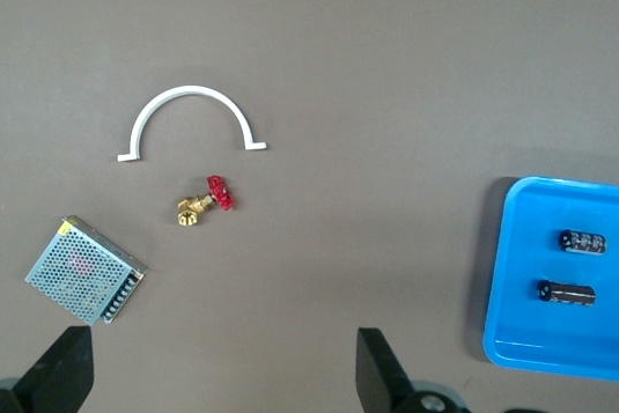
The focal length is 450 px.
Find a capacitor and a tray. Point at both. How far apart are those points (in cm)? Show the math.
Capacitor: at (551, 290), depth ≈ 60.4 cm
Tray: at (535, 334), depth ≈ 63.4 cm
Offset in the image plane ≈ 7.0 cm
Depth offset = 63.4 - 60.4 = 3.0 cm
Distance = √(offset in the image plane² + depth offset²) = √(7.0² + 3.0²) = 7.6 cm
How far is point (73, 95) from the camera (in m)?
0.617
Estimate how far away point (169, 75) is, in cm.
61.6
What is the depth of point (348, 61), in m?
0.616
